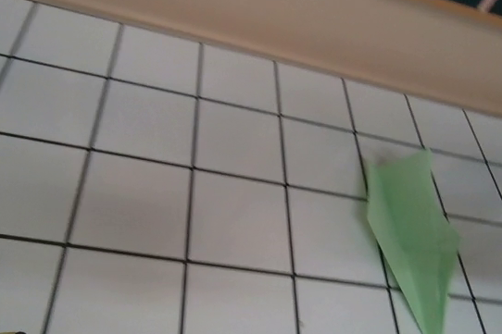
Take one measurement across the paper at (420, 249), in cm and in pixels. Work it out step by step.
Physical span ~ 17.5 cm
Edges: (391, 163), (444, 317)
Span in the image = sqrt((444 - 391)**2 + (317 - 163)**2) = 163 px
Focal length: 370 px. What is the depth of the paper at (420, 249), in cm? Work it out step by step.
Distance from the camera = focal length * physical span / span in the image = 370 * 17.5 / 163 = 39.7 cm
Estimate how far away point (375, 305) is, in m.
0.338
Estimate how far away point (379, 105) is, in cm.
49.1
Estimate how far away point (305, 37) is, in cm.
48.6
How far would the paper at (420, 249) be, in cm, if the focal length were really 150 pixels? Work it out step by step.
Distance from the camera = focal length * physical span / span in the image = 150 * 17.5 / 163 = 16.1 cm
